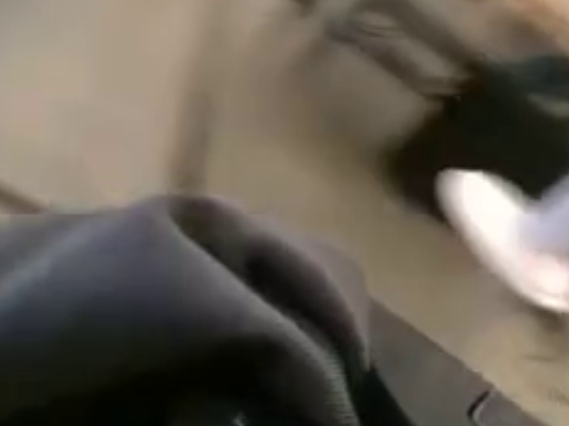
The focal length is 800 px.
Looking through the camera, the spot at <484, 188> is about 1.88 m away.
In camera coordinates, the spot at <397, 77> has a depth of 3.52 m.
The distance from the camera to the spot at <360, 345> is 0.09 m.
